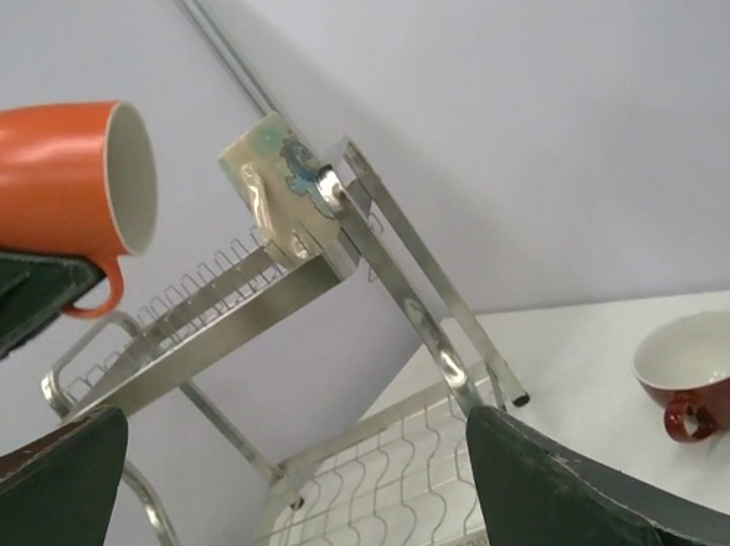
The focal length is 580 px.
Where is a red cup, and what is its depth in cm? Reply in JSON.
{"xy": [707, 366], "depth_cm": 55.5}
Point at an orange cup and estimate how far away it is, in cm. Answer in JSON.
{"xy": [50, 179], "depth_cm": 28.7}
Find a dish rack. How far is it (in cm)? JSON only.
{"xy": [384, 515], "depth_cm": 68.2}
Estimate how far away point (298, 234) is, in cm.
49.9
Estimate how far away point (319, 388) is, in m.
1.026
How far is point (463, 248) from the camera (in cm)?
94.5
